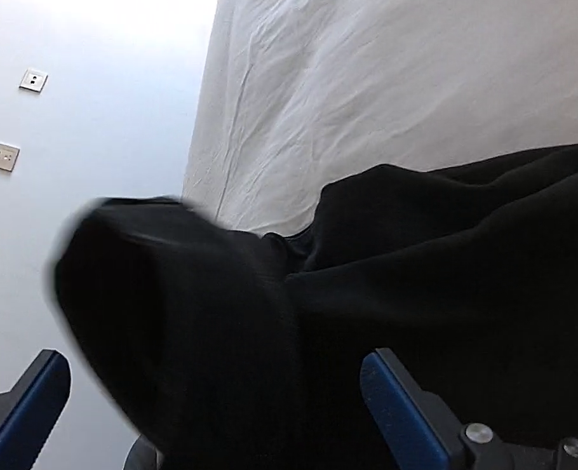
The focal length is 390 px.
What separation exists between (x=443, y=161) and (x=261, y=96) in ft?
0.898

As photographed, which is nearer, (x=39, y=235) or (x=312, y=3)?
(x=312, y=3)

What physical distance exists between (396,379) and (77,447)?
1184mm

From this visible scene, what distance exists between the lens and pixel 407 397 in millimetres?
87

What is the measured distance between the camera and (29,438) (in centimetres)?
6.7

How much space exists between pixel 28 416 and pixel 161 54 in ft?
5.514

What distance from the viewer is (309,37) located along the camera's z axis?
1.273 ft

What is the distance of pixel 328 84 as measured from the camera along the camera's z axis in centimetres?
34.6

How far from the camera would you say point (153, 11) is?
1496mm

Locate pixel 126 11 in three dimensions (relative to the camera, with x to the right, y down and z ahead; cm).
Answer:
(-66.8, -100.5, 140.6)

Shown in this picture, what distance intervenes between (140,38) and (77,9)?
31.5cm

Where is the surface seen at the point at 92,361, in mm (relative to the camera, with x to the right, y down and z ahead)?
(-64, 43, 112)

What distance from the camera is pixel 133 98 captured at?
133.2cm

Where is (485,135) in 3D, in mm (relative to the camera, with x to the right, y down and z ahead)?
(120, -58, 206)

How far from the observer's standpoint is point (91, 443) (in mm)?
932

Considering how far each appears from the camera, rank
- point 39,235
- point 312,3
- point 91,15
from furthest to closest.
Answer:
point 91,15
point 39,235
point 312,3

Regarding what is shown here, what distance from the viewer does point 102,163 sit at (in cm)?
119.5

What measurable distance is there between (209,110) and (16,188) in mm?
836

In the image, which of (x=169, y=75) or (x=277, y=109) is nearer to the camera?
(x=277, y=109)

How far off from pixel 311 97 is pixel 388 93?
0.334ft

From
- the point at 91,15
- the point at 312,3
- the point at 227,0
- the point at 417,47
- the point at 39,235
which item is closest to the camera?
the point at 417,47

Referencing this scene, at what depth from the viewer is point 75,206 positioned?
1.098m

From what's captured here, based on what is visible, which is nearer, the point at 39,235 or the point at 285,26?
the point at 285,26
